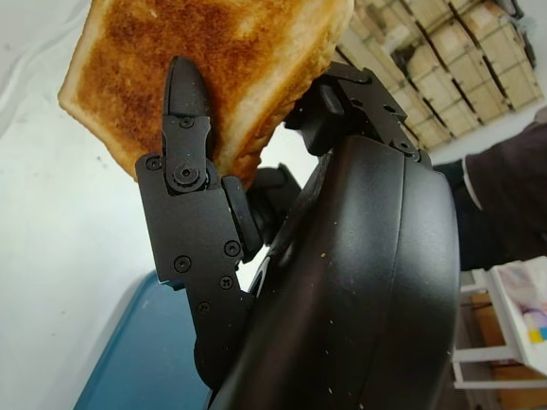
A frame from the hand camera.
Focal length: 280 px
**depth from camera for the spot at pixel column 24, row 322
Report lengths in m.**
0.167

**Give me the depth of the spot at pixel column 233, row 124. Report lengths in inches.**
3.7

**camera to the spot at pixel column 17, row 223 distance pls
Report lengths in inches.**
7.4

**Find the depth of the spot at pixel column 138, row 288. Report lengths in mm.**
218

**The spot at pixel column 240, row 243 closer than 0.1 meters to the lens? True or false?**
true

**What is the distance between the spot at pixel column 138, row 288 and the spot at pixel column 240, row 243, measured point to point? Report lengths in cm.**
18.1

